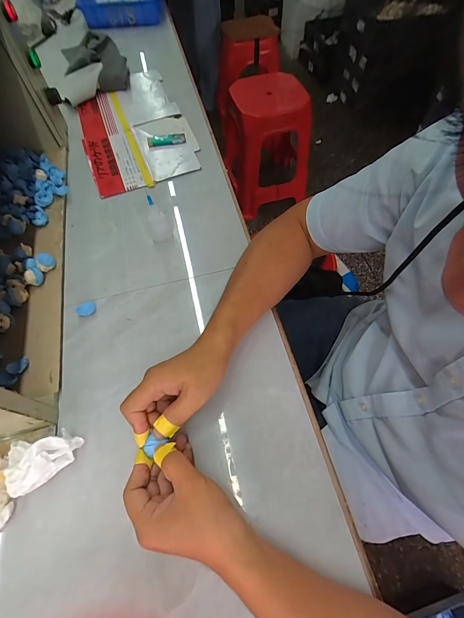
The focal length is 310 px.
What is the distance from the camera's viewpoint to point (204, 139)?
25.42 inches

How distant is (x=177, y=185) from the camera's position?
58.5 centimetres

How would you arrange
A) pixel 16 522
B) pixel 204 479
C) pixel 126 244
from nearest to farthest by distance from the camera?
pixel 204 479
pixel 16 522
pixel 126 244

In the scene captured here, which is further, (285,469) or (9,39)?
(9,39)

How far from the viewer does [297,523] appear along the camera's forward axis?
33.3 cm

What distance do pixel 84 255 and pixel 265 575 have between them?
50.1 centimetres

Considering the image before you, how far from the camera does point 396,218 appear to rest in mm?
342

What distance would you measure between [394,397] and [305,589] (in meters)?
0.22

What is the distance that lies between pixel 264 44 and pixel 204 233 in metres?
1.43

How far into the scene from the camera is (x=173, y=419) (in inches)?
12.85

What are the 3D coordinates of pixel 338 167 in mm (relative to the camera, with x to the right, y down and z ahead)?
(583, -776, 1670)

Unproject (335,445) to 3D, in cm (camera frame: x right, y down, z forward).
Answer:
(16.5, 21.8, 48.9)

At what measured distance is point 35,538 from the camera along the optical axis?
334 mm

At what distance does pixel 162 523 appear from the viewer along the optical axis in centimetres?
27.5

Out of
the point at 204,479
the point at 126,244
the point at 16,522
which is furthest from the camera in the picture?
the point at 126,244

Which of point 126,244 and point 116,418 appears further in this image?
point 126,244

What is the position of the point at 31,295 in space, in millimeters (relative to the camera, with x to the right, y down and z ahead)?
(-306, -20, 466)

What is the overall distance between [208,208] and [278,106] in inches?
34.13

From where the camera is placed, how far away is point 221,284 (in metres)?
0.48

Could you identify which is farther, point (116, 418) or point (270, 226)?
point (270, 226)

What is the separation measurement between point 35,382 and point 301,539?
1.234 feet

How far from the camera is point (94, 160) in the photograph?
622 millimetres

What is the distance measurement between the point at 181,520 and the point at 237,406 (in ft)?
0.49
